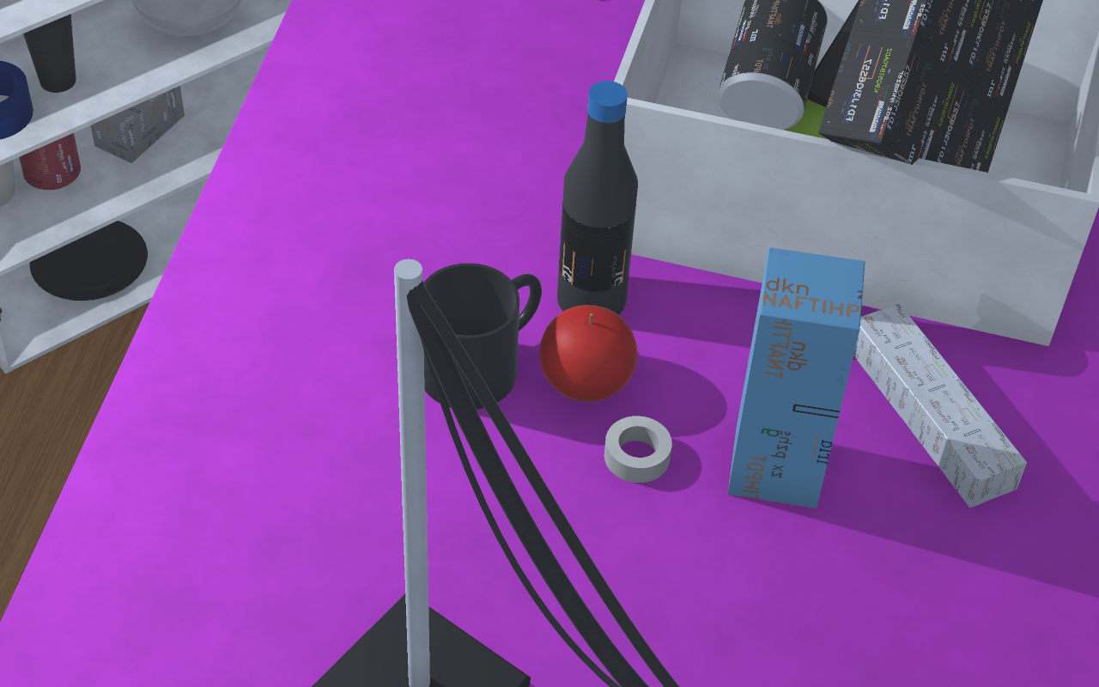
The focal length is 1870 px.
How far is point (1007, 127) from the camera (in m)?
1.776
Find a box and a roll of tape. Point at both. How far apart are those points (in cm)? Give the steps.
Box: pixel (938, 406), depth ≈ 149.9 cm
Roll of tape: pixel (634, 465), depth ≈ 147.0 cm
Difference in the image plane ≈ 24.8 cm
Depth difference = 149.9 - 147.0 = 2.9 cm
Straight-line distance = √(difference in the image plane² + depth difference²) = √(24.8² + 2.9²) = 25.0 cm
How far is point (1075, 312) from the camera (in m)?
1.624
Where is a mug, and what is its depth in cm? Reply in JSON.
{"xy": [481, 312], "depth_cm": 155.1}
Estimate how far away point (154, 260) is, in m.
2.757
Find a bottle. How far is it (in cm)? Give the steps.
Location: (598, 208)
Opposite edges: (563, 193), (635, 199)
Apparent size = √((635 - 563)² + (199 - 193)²) = 72 px
Physical size ≈ 5.8 cm
Depth = focal length × physical size / apparent size = 1870 × 5.8 / 72 = 150.6 cm
